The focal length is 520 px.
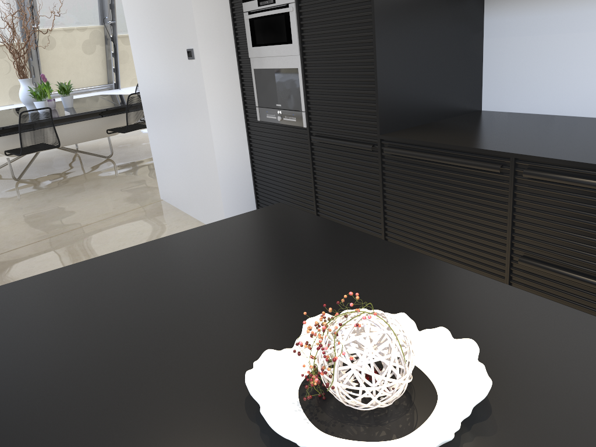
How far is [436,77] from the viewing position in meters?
2.76

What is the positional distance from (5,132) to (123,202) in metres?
1.80

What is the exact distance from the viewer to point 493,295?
1006 millimetres

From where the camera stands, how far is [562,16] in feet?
8.27

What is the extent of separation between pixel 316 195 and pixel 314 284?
216cm

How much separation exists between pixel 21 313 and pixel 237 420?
656 millimetres

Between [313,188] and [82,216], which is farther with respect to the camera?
[82,216]

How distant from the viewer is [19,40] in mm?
6612

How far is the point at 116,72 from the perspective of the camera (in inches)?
399

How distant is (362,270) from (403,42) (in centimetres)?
177

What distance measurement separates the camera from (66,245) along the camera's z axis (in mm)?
4066

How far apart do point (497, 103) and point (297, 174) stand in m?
1.28

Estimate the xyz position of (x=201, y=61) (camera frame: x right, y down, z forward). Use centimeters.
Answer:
(-65, -109, 346)

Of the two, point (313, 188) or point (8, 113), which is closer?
point (313, 188)

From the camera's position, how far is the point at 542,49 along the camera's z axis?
2.65 meters

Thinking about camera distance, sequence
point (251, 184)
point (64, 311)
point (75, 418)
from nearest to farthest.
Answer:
point (75, 418) → point (64, 311) → point (251, 184)

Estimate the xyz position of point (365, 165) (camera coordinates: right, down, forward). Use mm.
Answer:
(365, -314, 2803)

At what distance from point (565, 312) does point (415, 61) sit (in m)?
1.99

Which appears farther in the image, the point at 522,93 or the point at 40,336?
the point at 522,93

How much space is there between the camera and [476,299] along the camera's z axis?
999 mm

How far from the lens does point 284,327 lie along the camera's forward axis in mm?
972

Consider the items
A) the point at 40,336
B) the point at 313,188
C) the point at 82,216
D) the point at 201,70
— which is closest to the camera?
the point at 40,336

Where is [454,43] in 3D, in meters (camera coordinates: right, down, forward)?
(0.84, -0.97, 2.78)
